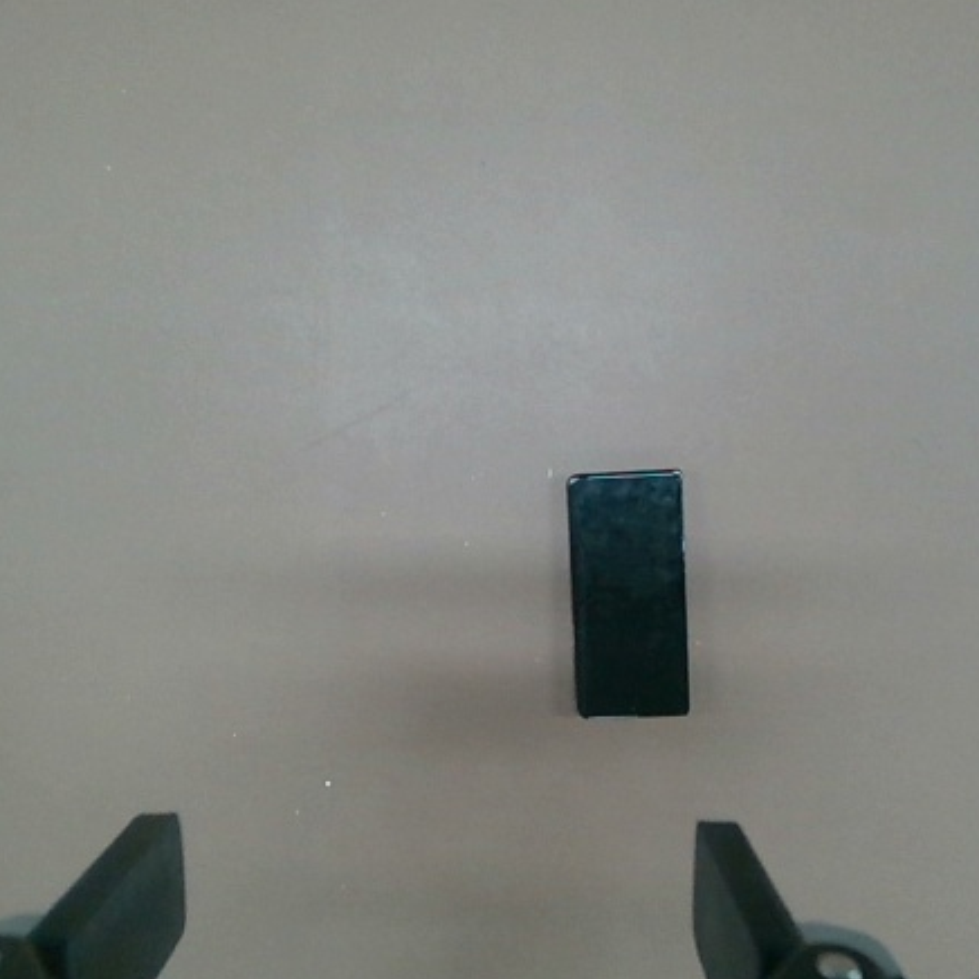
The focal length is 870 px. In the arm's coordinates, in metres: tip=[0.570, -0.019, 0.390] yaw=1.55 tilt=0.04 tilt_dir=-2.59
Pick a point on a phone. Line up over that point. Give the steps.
Phone: pixel (629, 591)
Spot straight below the gripper: (493, 564)
Offset right in the image: about 0.085 m
Offset up in the image: about -0.016 m
Image right, in the arm's axes = (cos(yaw), sin(yaw)) = (cos(1.55), sin(1.55)) = (0.021, 1.000)
Image up, in the arm's axes = (-sin(yaw), cos(yaw)) = (-1.000, 0.021)
Move = offset right * image right + offset up * image up = 0.085 * (0.021, 1.000) + (-0.016) * (-1.000, 0.021) = (0.018, 0.085) m
Target = tip + move = (0.570, -0.019) + (0.018, 0.085) = (0.588, 0.066) m
Length of the move = sqrt(0.018^2 + 0.085^2) = 0.087 m
Already lined up (within 0.02 m)? 0.087 >= 0.02, so no
